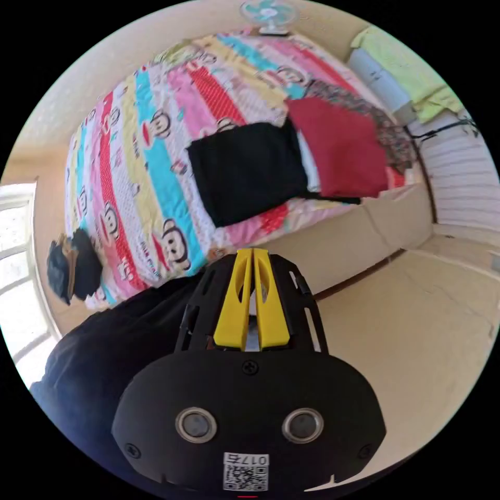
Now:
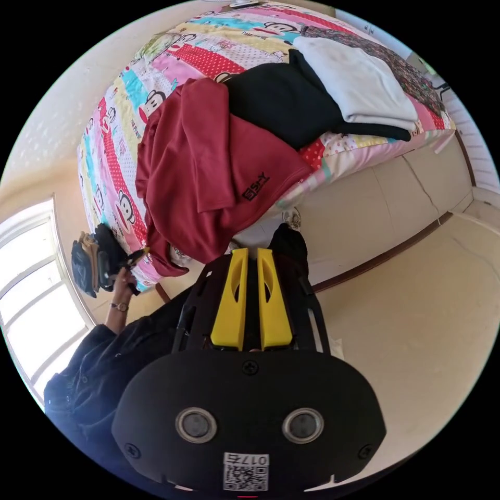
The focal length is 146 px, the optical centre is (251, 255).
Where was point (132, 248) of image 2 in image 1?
[110, 261]
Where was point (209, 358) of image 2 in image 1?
on the gripper
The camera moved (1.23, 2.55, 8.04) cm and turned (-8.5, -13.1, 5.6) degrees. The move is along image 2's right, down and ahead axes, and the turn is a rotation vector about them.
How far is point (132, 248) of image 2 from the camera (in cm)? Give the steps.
Match in image 1: (110, 261)
Lens distortion: too large to triangulate
Depth by eye ≈ 45.6 cm
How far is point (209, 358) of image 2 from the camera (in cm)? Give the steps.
Match in image 1: it moves with the camera, so can't triangulate
Depth by eye ≈ 4.6 cm
